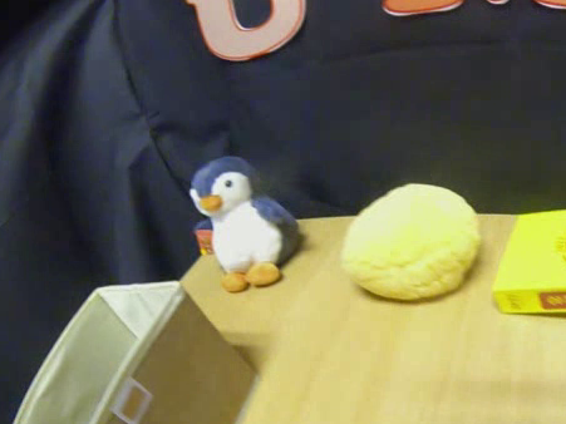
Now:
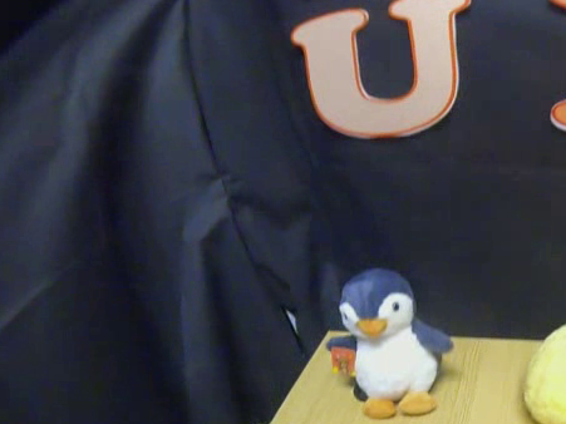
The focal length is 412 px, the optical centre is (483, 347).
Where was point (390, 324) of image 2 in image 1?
[226, 199]
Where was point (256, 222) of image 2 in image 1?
[175, 144]
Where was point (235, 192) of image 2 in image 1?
[156, 124]
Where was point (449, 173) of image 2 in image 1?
[313, 71]
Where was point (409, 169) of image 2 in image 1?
[281, 75]
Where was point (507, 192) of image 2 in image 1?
[363, 77]
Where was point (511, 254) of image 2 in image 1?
[378, 136]
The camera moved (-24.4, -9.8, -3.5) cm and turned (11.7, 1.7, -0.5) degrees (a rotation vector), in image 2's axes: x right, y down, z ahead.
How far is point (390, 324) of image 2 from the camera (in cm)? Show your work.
Same point in image 1: (226, 199)
Lens distortion: too large to triangulate
Depth by eye ≈ 51.4 cm
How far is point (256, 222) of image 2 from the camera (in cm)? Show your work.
Same point in image 1: (175, 144)
Lens distortion: too large to triangulate
Depth by eye ≈ 75.4 cm
